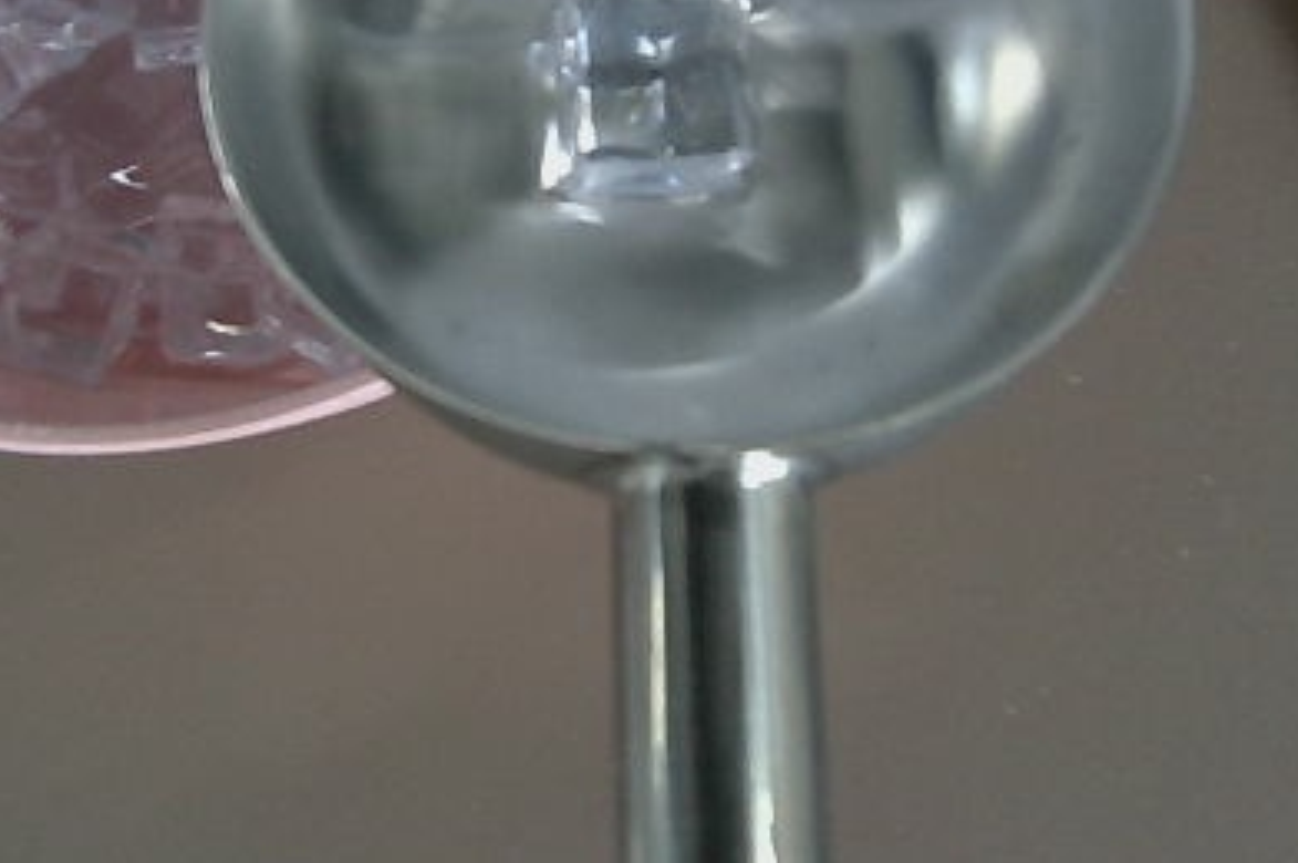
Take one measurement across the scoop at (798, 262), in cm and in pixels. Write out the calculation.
Actual span ≈ 8.9 cm
Endpoints: (277, 262), (1113, 262)
Span in the image = 1113 - 277 = 836 px
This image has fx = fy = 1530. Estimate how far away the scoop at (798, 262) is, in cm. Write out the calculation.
Depth = focal length · actual span / span in the image = 1530 · 8.9 / 836 = 16.3 cm
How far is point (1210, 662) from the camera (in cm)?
27.5
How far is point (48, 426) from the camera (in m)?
0.201
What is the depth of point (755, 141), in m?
0.170
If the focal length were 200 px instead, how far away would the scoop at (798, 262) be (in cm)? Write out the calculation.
Depth = focal length · actual span / span in the image = 200 · 8.9 / 836 = 2.1 cm
